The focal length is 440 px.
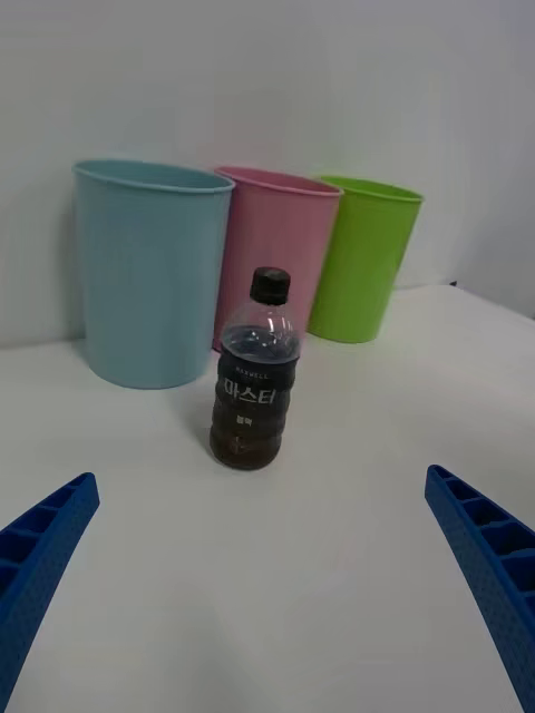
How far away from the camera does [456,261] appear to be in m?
1.028

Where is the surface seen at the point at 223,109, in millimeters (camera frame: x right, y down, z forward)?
(-53, -310, 541)

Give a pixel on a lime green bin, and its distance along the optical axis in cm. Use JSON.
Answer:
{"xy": [363, 259], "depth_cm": 62.0}

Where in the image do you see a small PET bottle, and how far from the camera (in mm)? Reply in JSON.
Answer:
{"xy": [256, 373], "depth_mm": 353}

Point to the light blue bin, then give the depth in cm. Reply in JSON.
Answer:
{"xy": [148, 270], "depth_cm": 43.1}

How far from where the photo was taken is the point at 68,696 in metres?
0.229

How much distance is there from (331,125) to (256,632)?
0.646 meters

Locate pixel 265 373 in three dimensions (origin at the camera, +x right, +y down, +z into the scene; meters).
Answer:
(0.000, 0.012, 0.354)

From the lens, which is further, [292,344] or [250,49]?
[250,49]

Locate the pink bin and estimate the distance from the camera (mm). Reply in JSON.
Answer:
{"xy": [275, 247], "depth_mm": 514}

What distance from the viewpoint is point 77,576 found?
11.46 inches

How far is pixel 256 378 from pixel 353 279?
1.110ft

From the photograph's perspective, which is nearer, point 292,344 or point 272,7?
point 292,344

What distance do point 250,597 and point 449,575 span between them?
152mm

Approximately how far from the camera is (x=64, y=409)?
0.446 meters

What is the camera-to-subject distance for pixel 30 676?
0.235 m

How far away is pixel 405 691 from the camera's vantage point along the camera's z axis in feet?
0.818

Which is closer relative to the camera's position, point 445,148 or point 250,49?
point 250,49

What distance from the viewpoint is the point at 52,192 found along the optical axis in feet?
1.573

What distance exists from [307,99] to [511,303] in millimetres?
1015

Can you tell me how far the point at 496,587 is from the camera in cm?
10.1
